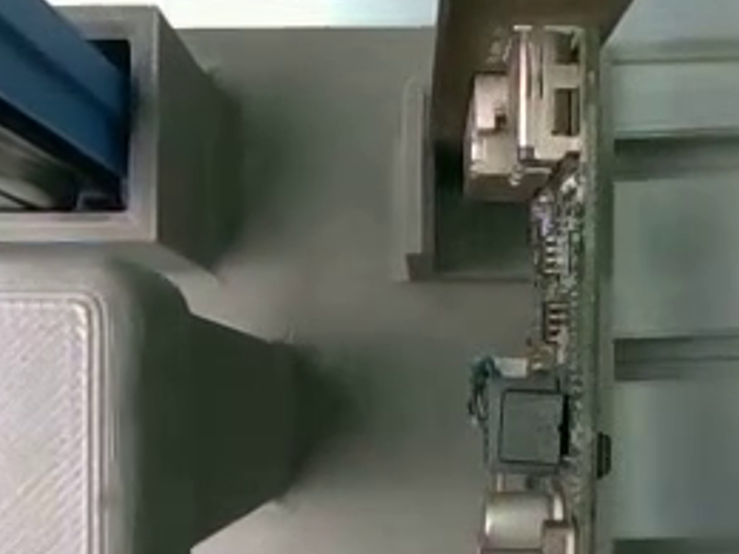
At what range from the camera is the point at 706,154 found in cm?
22.1

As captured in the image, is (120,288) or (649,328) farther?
(649,328)

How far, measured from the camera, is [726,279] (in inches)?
8.60

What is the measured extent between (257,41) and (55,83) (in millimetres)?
74

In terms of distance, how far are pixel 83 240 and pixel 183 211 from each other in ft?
0.060

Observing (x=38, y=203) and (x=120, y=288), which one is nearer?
(x=120, y=288)

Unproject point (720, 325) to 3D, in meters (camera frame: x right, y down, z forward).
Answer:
(0.069, 0.010, 0.218)

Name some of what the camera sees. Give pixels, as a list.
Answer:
- gpu (541, 362)

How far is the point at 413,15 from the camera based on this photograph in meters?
0.229

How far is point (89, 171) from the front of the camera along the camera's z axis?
0.584ft

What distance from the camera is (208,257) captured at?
213 mm

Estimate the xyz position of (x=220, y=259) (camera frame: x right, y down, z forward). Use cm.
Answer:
(-2.9, -0.3, 22.1)

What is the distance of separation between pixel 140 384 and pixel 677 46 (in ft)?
0.562

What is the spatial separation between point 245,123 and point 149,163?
4.4 cm

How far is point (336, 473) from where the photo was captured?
21.6 centimetres

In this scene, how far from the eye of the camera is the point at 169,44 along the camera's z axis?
0.191 metres

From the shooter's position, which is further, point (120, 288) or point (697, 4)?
point (697, 4)

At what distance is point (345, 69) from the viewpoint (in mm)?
224
